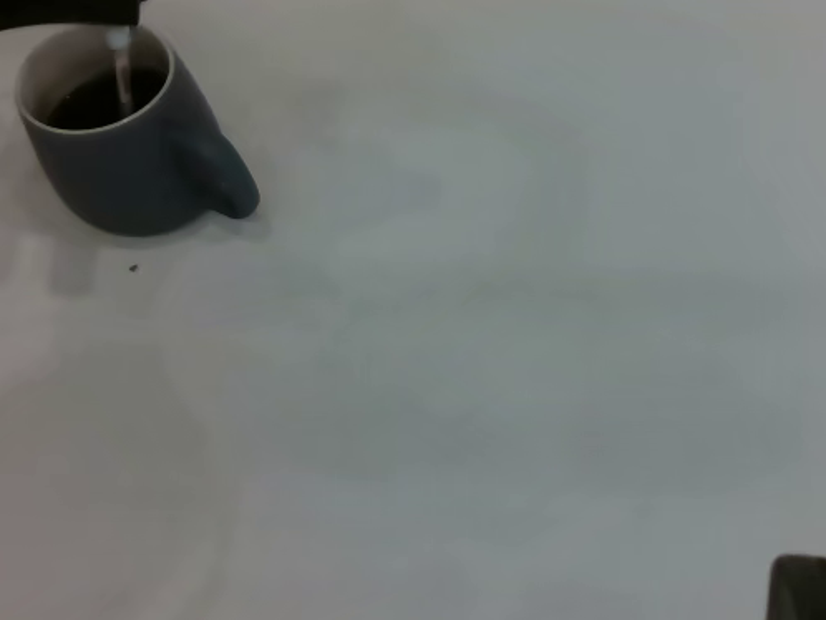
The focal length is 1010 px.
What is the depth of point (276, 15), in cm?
66.1
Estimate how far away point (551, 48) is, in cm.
64.7
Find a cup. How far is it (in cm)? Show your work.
Pixel: (143, 174)
Edges: (54, 184), (203, 94)
Size in pixels = sqrt((203 - 54)**2 + (184 - 94)**2) = 174 px
Actual size ~ 9.4 cm
Depth = focal length * actual size / size in pixels = 1010 * 9.4 / 174 = 54.6 cm
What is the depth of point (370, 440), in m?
0.516
